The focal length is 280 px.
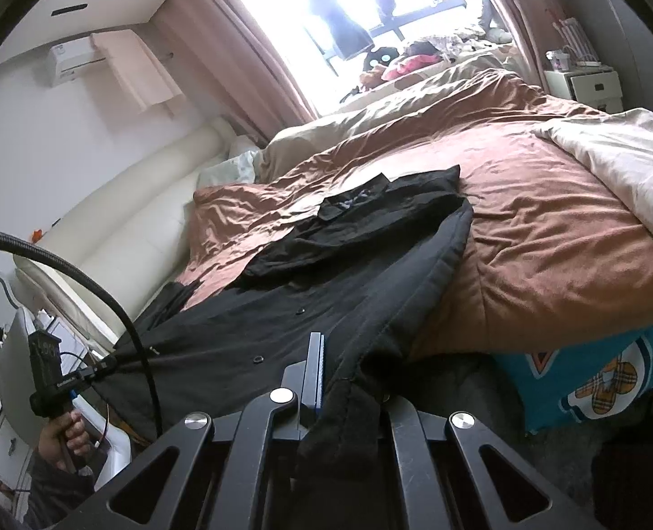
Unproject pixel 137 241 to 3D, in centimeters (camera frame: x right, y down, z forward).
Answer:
(-81.6, -10.8, 104.0)

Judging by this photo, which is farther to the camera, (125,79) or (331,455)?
(125,79)

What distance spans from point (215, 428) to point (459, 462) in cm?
7.1

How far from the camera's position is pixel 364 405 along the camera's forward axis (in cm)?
8.2

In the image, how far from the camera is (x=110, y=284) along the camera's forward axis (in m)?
0.90

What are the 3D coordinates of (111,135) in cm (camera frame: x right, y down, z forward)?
(-112.8, -68.6, 106.8)

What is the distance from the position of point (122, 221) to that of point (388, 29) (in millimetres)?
2206

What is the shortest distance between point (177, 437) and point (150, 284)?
3.901ft

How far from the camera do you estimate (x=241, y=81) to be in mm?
1467

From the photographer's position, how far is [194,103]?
155.7 centimetres

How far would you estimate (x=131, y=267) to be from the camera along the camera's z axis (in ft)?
3.24

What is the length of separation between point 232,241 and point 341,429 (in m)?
0.93

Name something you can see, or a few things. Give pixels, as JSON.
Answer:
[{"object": "cream duvet", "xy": [623, 164]}, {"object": "nightstand", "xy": [587, 83]}]

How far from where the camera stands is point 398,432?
2.77 inches

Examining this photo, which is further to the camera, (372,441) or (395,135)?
(395,135)

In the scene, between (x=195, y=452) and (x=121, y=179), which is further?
(x=121, y=179)

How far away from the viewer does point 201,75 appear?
1.46m

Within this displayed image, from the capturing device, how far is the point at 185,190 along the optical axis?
4.251ft
